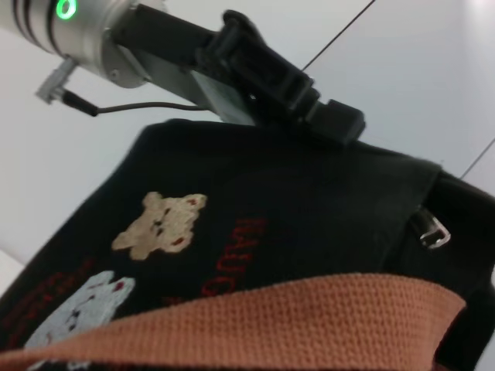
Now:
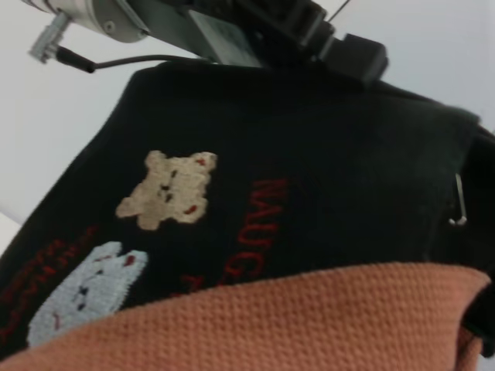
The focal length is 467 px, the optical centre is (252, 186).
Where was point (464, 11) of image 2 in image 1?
[432, 57]
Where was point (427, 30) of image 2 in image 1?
[398, 73]
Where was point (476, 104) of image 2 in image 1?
[442, 145]
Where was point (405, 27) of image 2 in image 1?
[377, 69]
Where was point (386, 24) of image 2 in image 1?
[359, 65]
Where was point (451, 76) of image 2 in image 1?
[419, 118]
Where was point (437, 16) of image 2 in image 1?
[407, 60]
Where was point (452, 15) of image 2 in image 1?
[421, 59]
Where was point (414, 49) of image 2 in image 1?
[385, 90]
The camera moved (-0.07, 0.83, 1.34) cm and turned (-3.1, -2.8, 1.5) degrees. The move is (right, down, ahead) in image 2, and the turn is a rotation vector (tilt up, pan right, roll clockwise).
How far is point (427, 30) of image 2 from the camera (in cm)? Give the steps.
In image 1: (398, 73)
Lens distortion: small
With the camera's turn undone = (398, 73) rotated by (3.1, 2.8, -1.5) degrees = (422, 39)
Parallax in y = 39 - 30 = 9 px, too small to triangulate
Depth by eye ≈ 68.4 cm
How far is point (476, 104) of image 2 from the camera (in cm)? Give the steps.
In image 1: (442, 145)
Lens distortion: small
With the camera's turn undone = (442, 145) rotated by (3.1, 2.8, -1.5) degrees = (469, 113)
Parallax in y = 113 - 104 = 9 px, too small to triangulate
Depth by eye ≈ 59.0 cm
